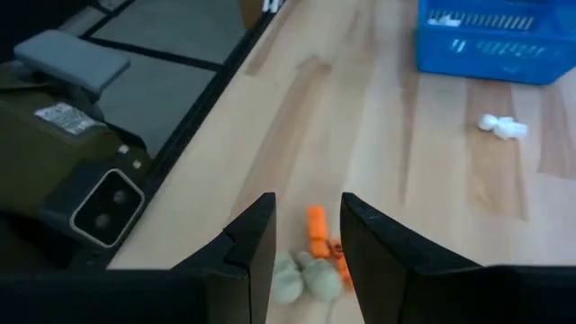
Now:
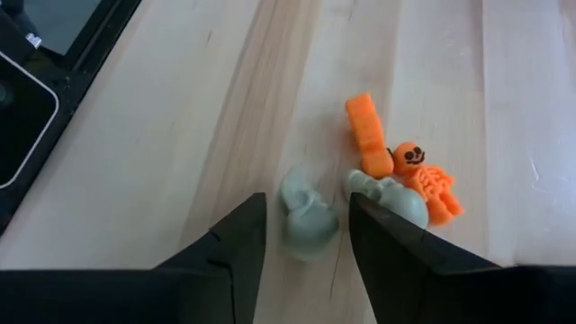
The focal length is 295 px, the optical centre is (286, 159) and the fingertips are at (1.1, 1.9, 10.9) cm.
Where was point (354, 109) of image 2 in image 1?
[311, 214]
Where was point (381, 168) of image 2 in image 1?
[320, 252]
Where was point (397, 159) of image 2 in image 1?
[331, 247]
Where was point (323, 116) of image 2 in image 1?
[294, 214]
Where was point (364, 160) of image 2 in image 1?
[311, 246]
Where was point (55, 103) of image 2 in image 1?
[141, 197]
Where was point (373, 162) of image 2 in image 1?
[316, 247]
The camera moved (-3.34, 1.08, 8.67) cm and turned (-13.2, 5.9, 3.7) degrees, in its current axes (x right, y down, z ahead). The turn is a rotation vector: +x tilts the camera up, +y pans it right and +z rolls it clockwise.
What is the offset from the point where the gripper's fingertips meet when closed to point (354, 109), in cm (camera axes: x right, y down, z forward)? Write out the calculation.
Match in image 1: (311, 214)
Lens distortion: small
With the camera's turn undone = (311, 214) rotated by (13.2, -5.9, -3.7) degrees = (282, 145)
Parallax in x = 282 - 354 = -72 px
Pixels from centre = 282 - 286 = -4 px
Depth = (focal length * move right - pixels from centre * move ahead) / parallax = (295 * (-3.34) - (-4) * 8.67) / (-72) = (-985.3 - (-34.68)) / (-72) = -950.62 / (-72) = 13.2 cm
Right of the camera = (x - centre x) * depth / focal length = (354 - 286) * 13.2 / 295 = 3.0 cm
Down from the camera = (y - centre y) * depth / focal length = (109 - 159) * 13.2 / 295 = -2.2 cm
Offset = (right, down, depth) - fingertips = (3.0, -2.2, 13.2) - (1.1, 1.9, 10.9) = (1.9, -4.1, 2.3) cm
Would the fingertips close on that exact spot? no
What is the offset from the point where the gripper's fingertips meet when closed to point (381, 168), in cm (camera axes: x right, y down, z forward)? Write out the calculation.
Match in image 1: (320, 252)
Lens distortion: small
With the camera's turn undone = (320, 252) rotated by (13.2, -5.9, -3.7) degrees = (292, 179)
Parallax in x = 292 - 381 = -89 px
Pixels from centre = 292 - 286 = 6 px
Depth = (focal length * move right - pixels from centre * move ahead) / parallax = (295 * (-3.34) - 6 * 8.67) / (-89) = (-985.3 - 52.02) / (-89) = -1037.32 / (-89) = 11.7 cm
Right of the camera = (x - centre x) * depth / focal length = (381 - 286) * 11.7 / 295 = 3.8 cm
Down from the camera = (y - centre y) * depth / focal length = (168 - 159) * 11.7 / 295 = 0.4 cm
Offset = (right, down, depth) - fingertips = (3.8, 0.4, 11.7) - (1.1, 1.9, 10.9) = (2.7, -1.5, 0.8) cm
Would the fingertips close on that exact spot? maybe
